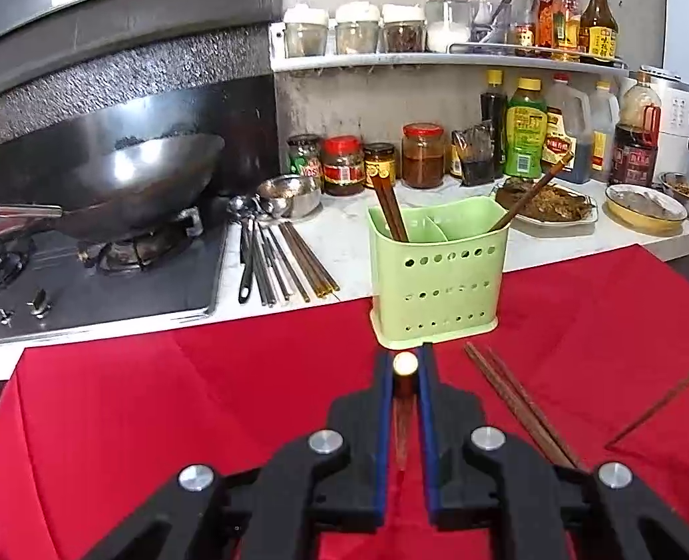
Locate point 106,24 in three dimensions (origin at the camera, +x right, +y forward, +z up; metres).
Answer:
(-0.492, 0.594, 0.485)

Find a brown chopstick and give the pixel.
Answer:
(401, 437)

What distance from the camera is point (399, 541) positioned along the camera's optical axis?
10.35 inches

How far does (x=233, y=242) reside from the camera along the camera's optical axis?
2.284ft

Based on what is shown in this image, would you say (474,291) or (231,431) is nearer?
(231,431)

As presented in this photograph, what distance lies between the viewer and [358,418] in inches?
3.57

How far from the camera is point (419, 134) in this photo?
2.607ft

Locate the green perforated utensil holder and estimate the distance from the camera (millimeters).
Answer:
(438, 281), 405 millimeters

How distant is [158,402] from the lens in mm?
395

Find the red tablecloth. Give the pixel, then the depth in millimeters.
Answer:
(135, 414), 380 millimeters

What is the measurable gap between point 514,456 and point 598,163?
102.4cm

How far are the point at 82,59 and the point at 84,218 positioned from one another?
41.8 centimetres

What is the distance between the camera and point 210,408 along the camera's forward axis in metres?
0.389

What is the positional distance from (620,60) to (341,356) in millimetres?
910

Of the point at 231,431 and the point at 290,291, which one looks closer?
the point at 231,431

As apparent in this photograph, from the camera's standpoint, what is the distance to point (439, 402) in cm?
9.3

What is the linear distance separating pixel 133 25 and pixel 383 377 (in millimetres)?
840

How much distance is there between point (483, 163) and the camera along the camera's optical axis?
839 millimetres

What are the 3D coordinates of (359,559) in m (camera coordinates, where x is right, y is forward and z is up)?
(0.004, 0.253, -0.207)

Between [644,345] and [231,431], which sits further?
[644,345]
